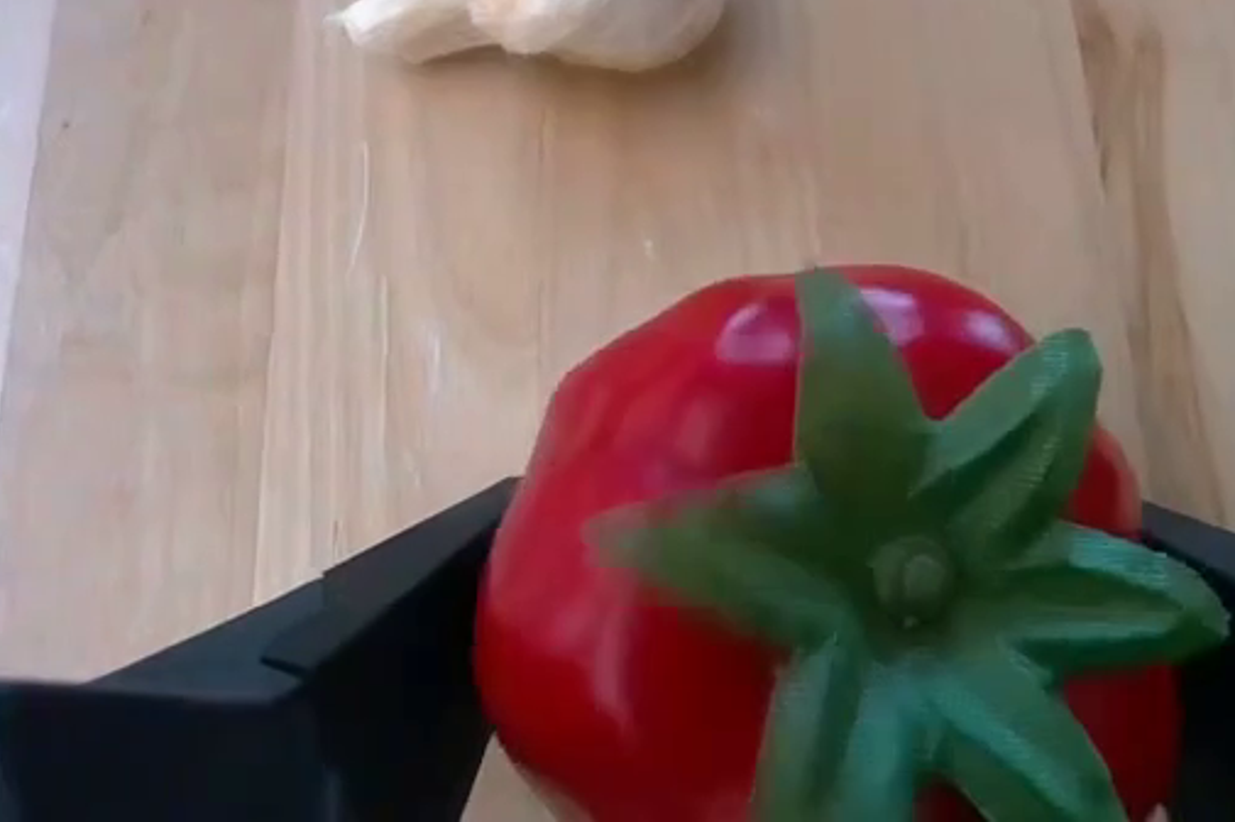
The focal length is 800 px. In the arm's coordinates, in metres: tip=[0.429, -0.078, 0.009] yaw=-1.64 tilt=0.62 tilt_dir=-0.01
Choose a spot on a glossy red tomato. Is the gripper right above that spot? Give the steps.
Glossy red tomato: pixel (742, 480)
Spot straight below the gripper: (796, 527)
Error right in the picture ≈ -0.007 m
Error up in the picture ≈ 0.000 m
Picture right, in the arm's axes = (cos(yaw), sin(yaw)) = (cos(-1.64), sin(-1.64)) = (-0.069, -0.998)
Picture up, in the arm's axes = (-sin(yaw), cos(yaw)) = (0.998, -0.069)
Move = error right · picture right + error up · picture up = -0.007 · (-0.069, -0.998) + 0.000 · (0.998, -0.069) = (0.000, 0.007) m
New position = tip + move = (0.429, -0.078) + (0.000, 0.007) = (0.429, -0.071) m
Distance to move = √(0.000² + 0.007²) = 0.007 m
Lined up (within 0.02 m)? 0.007 < 0.02, so yes
